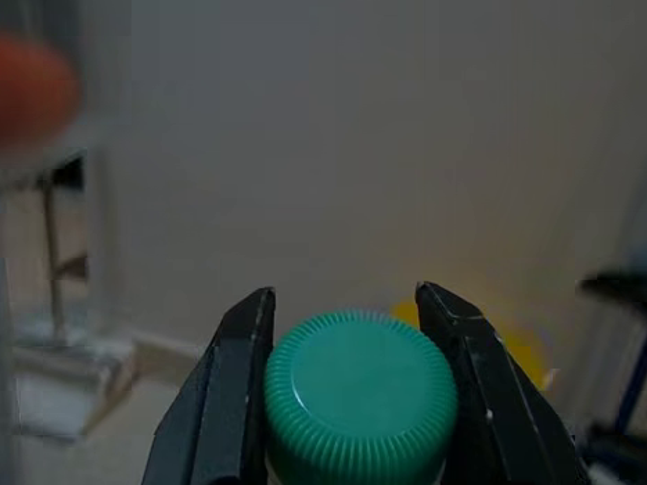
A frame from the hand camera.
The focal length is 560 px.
**Question:** Is the spot at pixel <567, 100> farther from the camera than the teal cap @ <360, 412>? Reply YES or NO.
**Answer:** YES

**Question:** How far does the camera sit from the spot at pixel <585, 390>?
**Answer:** 90.4 centimetres

**Question:** Looking at this photo, what's the depth of the spot at pixel <189, 471>?
**Answer:** 6.3 centimetres

**Question:** Find the depth of the spot at pixel <243, 399>.
**Answer:** 7.1 centimetres

